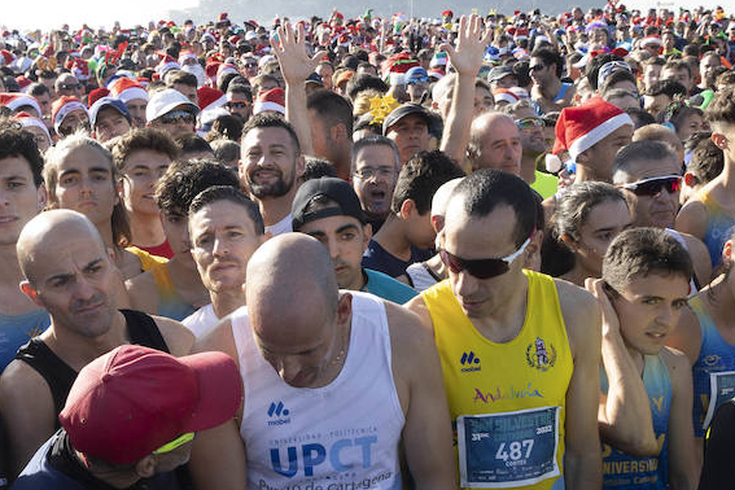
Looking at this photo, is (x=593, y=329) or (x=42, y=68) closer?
(x=593, y=329)

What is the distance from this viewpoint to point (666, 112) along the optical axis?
10.7 metres

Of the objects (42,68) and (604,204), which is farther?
(42,68)

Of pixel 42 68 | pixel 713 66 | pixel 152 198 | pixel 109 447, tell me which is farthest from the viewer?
pixel 42 68

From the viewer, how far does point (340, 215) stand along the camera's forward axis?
390 centimetres

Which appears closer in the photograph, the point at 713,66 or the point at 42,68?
the point at 713,66

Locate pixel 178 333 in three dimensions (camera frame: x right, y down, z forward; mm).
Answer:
(-649, 304, 3455)

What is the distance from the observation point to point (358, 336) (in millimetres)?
3031

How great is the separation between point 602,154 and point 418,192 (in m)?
2.17

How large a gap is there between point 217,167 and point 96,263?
1.56 meters

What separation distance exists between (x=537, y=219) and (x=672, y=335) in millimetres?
851

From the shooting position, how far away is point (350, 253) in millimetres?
3932

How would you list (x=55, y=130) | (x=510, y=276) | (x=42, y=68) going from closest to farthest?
(x=510, y=276) < (x=55, y=130) < (x=42, y=68)

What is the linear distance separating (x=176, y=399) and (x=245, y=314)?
2.70ft

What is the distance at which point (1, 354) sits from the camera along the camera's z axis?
373 cm

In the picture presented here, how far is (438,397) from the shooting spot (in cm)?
311

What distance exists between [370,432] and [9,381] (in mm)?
1113

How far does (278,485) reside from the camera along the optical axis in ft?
9.59

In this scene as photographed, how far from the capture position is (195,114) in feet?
29.9

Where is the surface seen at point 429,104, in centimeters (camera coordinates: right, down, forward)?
(68, -157, 1189)

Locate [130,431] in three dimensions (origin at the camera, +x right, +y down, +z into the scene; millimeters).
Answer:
(-535, 419, 2251)

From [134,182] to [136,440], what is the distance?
3.33m

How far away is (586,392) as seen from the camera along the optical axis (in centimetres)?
332
